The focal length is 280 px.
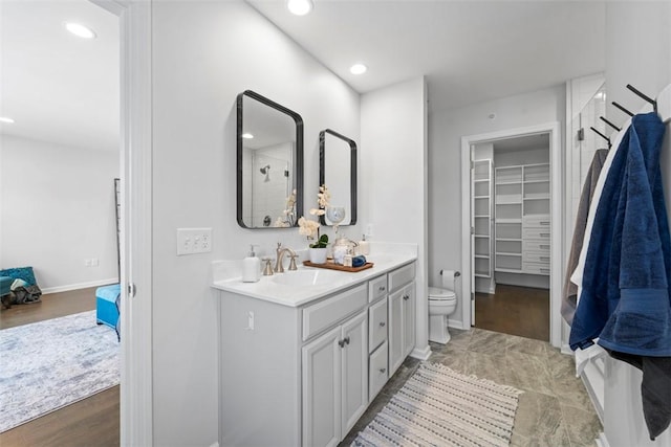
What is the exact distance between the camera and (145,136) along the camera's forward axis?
121 cm

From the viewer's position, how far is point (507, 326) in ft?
10.4

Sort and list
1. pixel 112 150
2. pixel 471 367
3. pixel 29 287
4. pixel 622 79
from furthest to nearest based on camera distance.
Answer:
pixel 112 150 → pixel 29 287 → pixel 471 367 → pixel 622 79

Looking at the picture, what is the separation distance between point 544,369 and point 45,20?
4265 mm

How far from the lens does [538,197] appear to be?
4.77 m

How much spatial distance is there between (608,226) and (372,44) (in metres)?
1.82

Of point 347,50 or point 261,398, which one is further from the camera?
point 347,50

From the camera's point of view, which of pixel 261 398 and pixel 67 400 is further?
pixel 67 400

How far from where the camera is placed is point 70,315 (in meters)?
3.49

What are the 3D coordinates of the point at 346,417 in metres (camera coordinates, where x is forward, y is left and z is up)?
(1.47, -0.06, -1.01)

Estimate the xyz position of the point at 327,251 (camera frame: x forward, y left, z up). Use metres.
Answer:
(2.19, 0.06, -0.22)

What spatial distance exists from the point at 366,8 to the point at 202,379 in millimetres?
2265

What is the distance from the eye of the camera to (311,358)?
1.23 metres

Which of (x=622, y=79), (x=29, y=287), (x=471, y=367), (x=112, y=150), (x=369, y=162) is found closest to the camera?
(x=622, y=79)

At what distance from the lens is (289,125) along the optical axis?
6.36 ft

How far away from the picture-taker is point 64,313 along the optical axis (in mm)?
3574

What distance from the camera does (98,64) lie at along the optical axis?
229 centimetres

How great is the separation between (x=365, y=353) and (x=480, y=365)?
1289 millimetres

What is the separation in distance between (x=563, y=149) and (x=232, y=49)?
2919mm

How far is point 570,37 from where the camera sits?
6.49 ft

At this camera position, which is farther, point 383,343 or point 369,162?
point 369,162

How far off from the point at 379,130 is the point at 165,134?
1910 millimetres

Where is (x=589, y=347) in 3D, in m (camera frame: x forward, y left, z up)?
(1.16, -1.05, -0.51)
